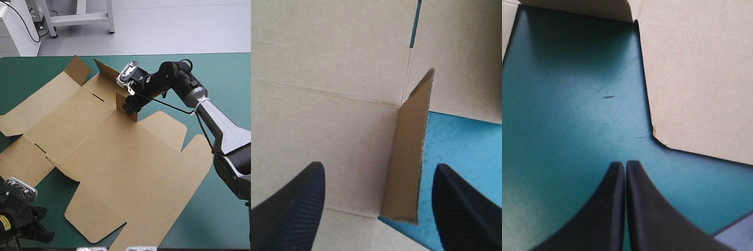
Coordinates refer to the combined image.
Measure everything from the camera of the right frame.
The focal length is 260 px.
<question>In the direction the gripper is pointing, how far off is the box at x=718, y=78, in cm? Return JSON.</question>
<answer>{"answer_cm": 11.2}</answer>
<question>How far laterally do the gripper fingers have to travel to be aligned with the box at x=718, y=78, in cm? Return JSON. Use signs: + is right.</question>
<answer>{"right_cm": 8.0}</answer>
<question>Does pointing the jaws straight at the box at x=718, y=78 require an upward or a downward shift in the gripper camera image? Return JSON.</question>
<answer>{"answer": "up"}</answer>
